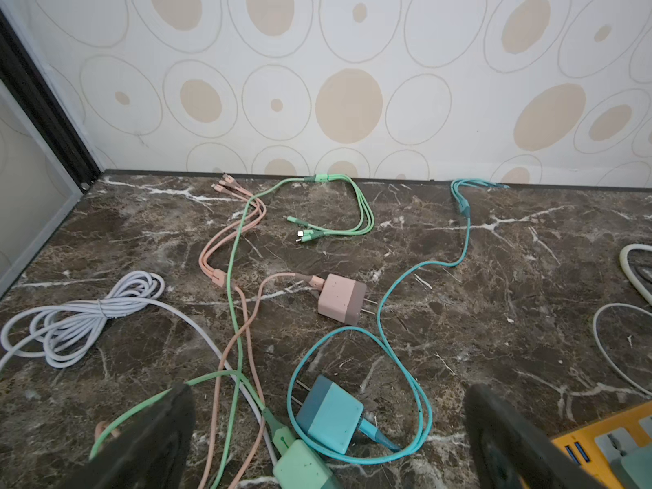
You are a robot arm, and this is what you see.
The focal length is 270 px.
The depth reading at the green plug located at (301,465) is 0.191 m.
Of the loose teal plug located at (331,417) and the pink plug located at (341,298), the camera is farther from the pink plug.
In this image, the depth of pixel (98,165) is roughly 0.473 m.
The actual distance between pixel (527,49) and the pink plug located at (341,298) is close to 0.418 m.
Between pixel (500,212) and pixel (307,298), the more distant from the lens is pixel (500,212).
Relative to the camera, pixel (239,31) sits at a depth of 0.354 m.
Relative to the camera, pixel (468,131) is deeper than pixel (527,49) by 0.082 m.
